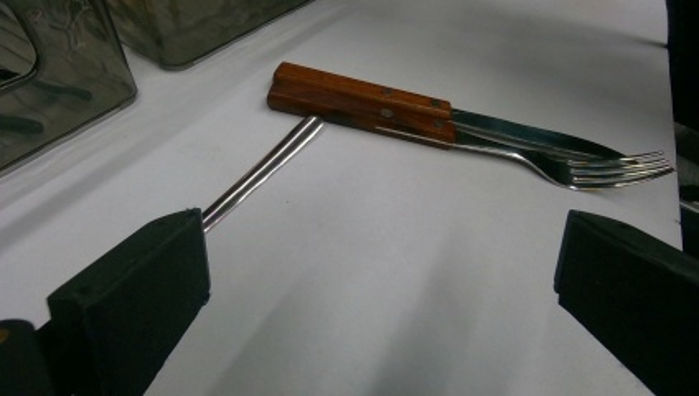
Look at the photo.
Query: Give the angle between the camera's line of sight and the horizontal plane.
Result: ~50°
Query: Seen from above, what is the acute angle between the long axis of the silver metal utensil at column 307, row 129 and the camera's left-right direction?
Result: ~60°
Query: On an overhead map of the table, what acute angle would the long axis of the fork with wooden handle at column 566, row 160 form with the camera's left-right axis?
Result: ~13°
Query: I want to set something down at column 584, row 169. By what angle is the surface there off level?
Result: ~7°
